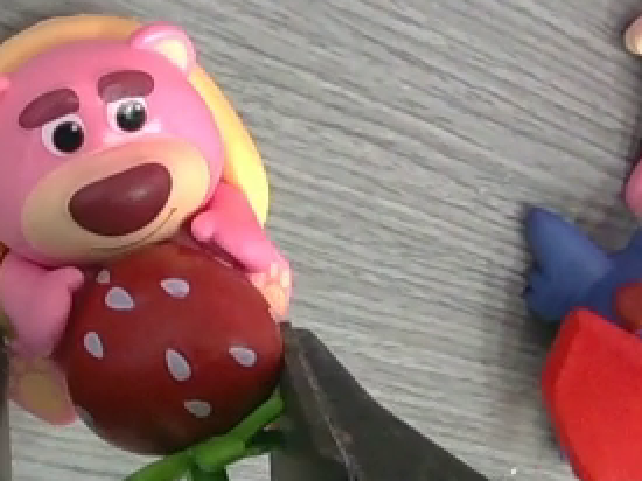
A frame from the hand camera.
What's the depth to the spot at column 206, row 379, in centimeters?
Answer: It's roughly 11.6 cm from the lens.
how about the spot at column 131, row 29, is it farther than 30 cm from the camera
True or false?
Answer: False
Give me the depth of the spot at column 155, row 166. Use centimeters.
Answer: 11.9 cm from the camera.
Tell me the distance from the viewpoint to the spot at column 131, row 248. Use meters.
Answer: 0.123 m.
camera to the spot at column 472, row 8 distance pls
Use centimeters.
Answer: The spot at column 472, row 8 sits about 20.3 cm away.
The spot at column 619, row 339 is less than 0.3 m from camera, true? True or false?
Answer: True
